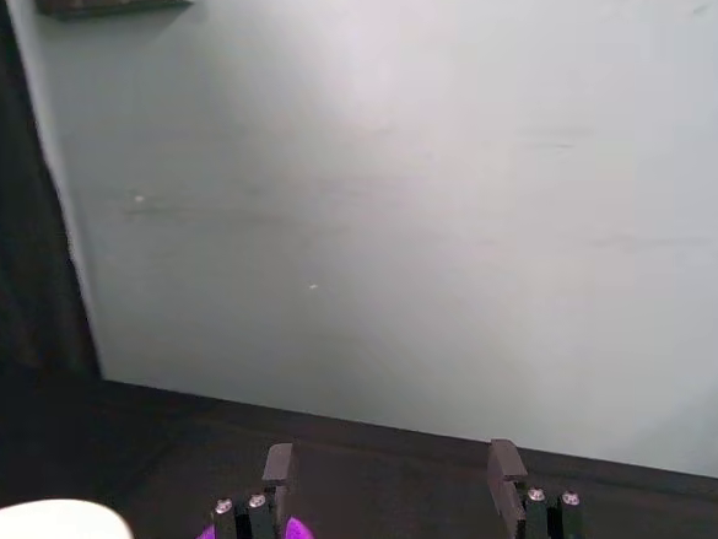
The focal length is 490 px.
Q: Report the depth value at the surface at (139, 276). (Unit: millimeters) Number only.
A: 881
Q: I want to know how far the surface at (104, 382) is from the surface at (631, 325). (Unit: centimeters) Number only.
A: 68.6
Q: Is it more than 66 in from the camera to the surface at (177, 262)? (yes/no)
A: No
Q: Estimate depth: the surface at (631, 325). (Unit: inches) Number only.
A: 26.1
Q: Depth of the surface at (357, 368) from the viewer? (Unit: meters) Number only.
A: 0.804
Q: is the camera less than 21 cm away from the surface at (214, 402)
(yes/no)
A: No
